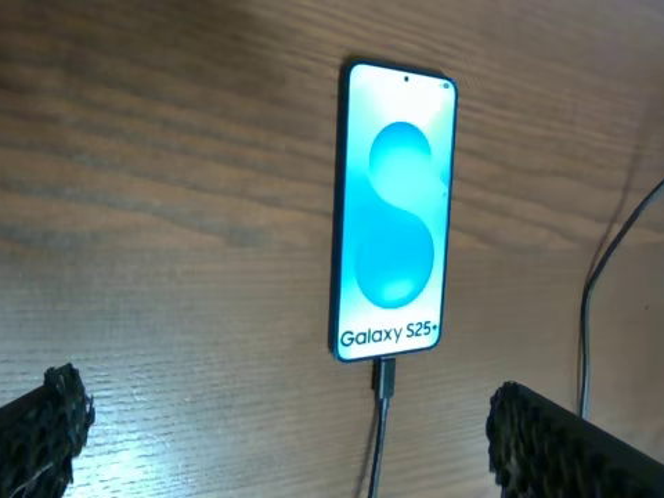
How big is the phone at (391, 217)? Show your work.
True size ≈ 15.8 cm
Opposite edges: (383, 355), (400, 65)
Apparent size = √((400 − 383)² + (355 − 65)²) = 290 px
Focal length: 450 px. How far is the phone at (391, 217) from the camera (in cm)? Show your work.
Depth = focal length × true size ÷ apparent size = 450 × 15.8 ÷ 290 = 24.5 cm
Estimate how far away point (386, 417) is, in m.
0.265
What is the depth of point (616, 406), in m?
0.394
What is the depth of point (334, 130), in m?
0.233
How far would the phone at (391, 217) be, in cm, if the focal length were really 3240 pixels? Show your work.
Depth = focal length × true size ÷ apparent size = 3240 × 15.8 ÷ 290 = 176.5 cm
